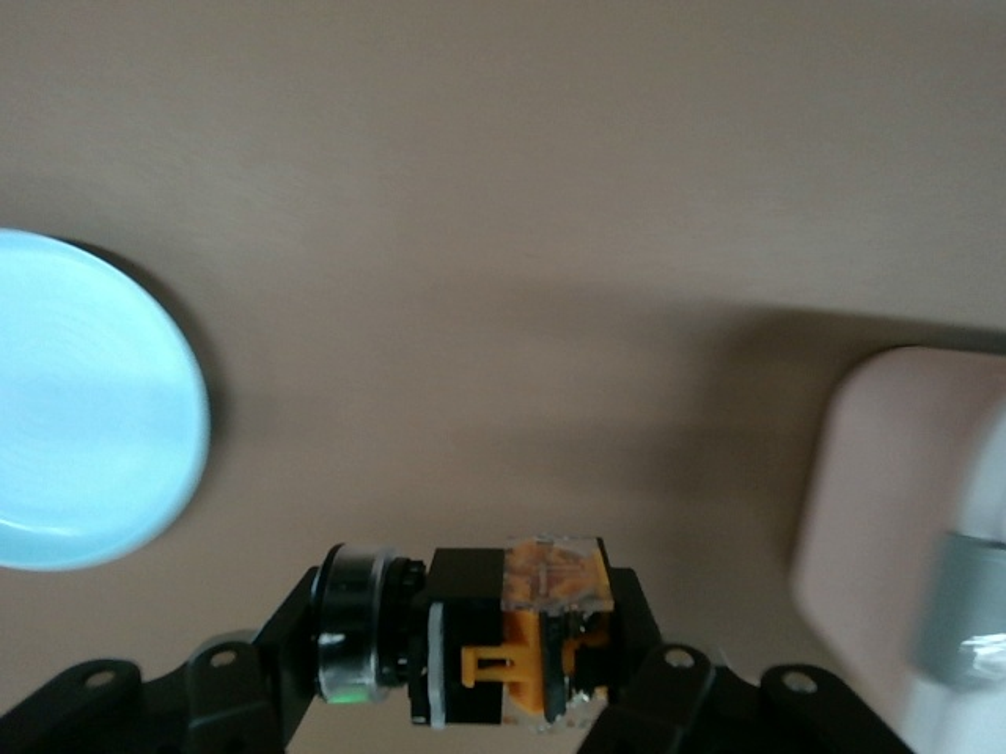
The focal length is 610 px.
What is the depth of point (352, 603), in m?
0.128
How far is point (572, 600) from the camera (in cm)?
12.6
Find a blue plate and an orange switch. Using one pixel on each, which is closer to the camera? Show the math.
Blue plate: pixel (76, 399), depth: about 33.5 cm
Orange switch: pixel (549, 583), depth: about 13.2 cm
Compare the depths: 13.2 < 33.5
Answer: orange switch
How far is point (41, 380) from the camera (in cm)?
33.1
